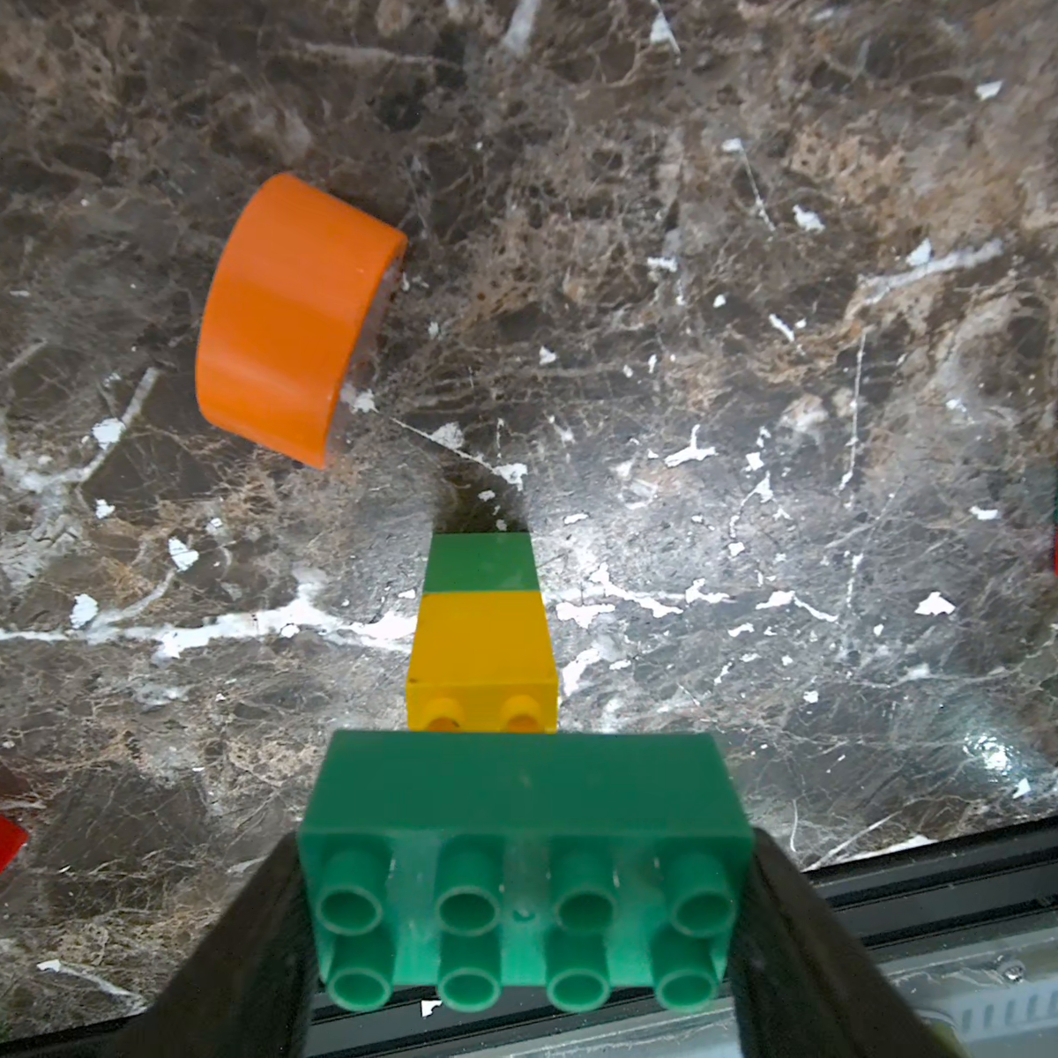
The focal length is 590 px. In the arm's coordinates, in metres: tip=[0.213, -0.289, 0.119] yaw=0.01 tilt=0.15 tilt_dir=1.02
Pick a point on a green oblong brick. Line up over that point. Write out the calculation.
Green oblong brick: at (520, 861)
Where the gripper would land: (518, 865)
Error right in the image: about -0.001 m
Error up in the image: about 0.013 m
Image right, in the arm's axes = (cos(yaw), sin(yaw)) = (cos(0.01), sin(0.01)) = (1.000, 0.010)
Image up, in the arm's axes = (-sin(yaw), cos(yaw)) = (-0.010, 1.000)
Move = error right * image right + error up * image up = -0.001 * (1.000, 0.010) + 0.013 * (-0.010, 1.000) = (-0.001, 0.013) m
Goal = tip + move = (0.213, -0.289) + (-0.001, 0.013) = (0.212, -0.276) m
Distance to move = sqrt((-0.001)^2 + 0.013^2) = 0.013 m
Lined up already (within 0.02 m)? 0.013 < 0.02, so yes
